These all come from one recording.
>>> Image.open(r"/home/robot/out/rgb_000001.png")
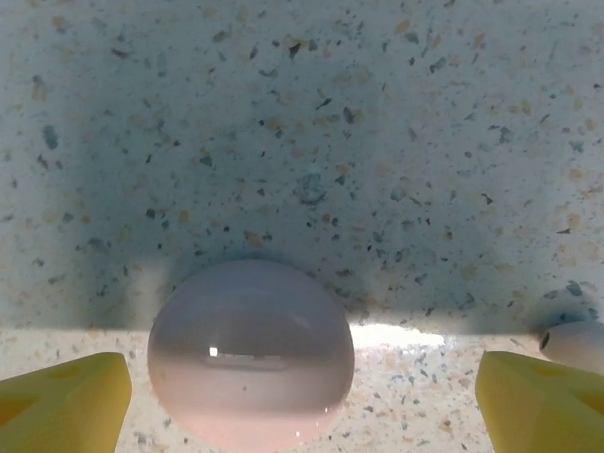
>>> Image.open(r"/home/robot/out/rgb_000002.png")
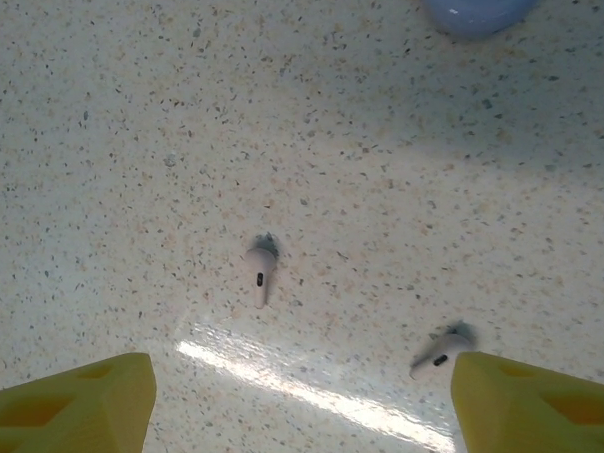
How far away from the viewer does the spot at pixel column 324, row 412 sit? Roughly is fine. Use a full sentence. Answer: In camera coordinates, the spot at pixel column 324, row 412 has a depth of 21 centimetres.
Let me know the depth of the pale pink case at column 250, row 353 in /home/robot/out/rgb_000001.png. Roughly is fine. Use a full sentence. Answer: The pale pink case at column 250, row 353 in /home/robot/out/rgb_000001.png is at a depth of 9 centimetres.
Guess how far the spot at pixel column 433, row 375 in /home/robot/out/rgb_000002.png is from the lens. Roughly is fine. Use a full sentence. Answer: Along the camera's viewing axis, the spot at pixel column 433, row 375 in /home/robot/out/rgb_000002.png is 20 centimetres out.
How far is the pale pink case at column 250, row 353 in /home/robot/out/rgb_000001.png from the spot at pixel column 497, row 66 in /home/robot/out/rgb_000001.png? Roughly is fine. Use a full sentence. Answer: The Euclidean distance from the pale pink case at column 250, row 353 in /home/robot/out/rgb_000001.png to the spot at pixel column 497, row 66 in /home/robot/out/rgb_000001.png measures 8 centimetres.
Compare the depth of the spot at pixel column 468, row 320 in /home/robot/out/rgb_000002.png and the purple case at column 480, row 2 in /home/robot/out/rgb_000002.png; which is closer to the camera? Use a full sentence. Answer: The nearer to the camera, of the spot at pixel column 468, row 320 in /home/robot/out/rgb_000002.png and the purple case at column 480, row 2 in /home/robot/out/rgb_000002.png, is the purple case at column 480, row 2 in /home/robot/out/rgb_000002.png.
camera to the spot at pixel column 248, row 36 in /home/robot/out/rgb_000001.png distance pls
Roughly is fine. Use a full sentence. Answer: The picture puts the spot at pixel column 248, row 36 in /home/robot/out/rgb_000001.png at a depth of 9 centimetres.
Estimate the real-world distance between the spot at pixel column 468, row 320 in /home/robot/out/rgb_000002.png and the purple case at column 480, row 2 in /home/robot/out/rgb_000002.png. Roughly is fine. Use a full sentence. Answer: The Euclidean distance from the spot at pixel column 468, row 320 in /home/robot/out/rgb_000002.png to the purple case at column 480, row 2 in /home/robot/out/rgb_000002.png measures 14 centimetres.
